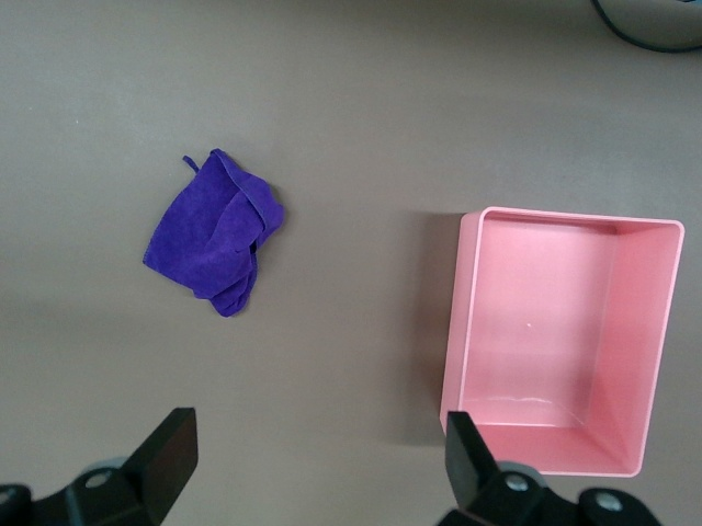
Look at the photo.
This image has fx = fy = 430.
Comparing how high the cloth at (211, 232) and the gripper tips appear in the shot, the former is higher.
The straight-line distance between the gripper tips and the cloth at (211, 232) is 40.9cm.
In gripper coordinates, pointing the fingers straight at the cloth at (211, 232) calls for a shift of 16.2cm left and 5.7cm up.
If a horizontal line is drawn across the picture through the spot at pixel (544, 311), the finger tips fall below it.
